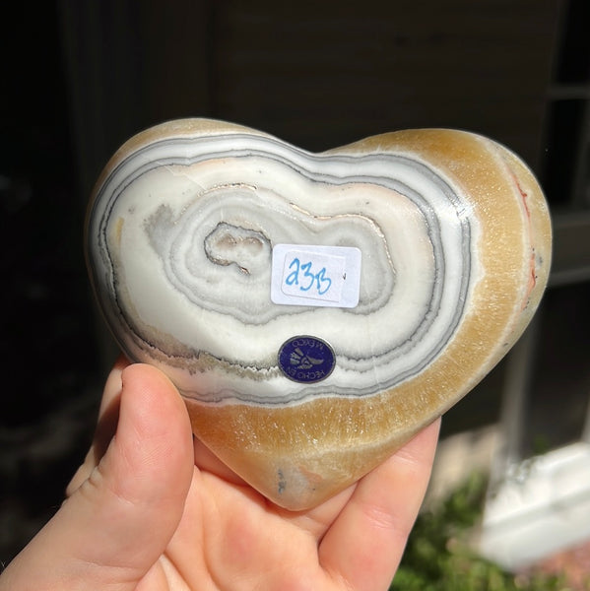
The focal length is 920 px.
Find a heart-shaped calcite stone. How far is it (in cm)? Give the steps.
Location: (315, 285)
Opposite edges: (95, 285), (544, 285)
Apparent size = 544 - 95 = 449 px
True size ≈ 12.8 cm
Distance = focal length × true size / apparent size = 920 × 12.8 / 449 = 26.2 cm
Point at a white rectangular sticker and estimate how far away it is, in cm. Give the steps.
Location: (315, 276)
Opposite edges: (272, 274), (360, 278)
Apparent size = √((360 - 272)² + (278 - 274)²) = 88 px
True size ≈ 2.5 cm
Distance = focal length × true size / apparent size = 920 × 2.5 / 88 = 26.1 cm
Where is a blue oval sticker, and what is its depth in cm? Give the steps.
Location: (306, 359)
Opposite edges: (279, 356), (335, 361)
Apparent size = √((335 - 279)² + (361 - 356)²) = 56 px
True size ≈ 1.6 cm
Distance = focal length × true size / apparent size = 920 × 1.6 / 56 = 26.3 cm
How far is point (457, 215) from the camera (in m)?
0.262
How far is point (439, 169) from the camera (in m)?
0.265
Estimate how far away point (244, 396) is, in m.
0.266
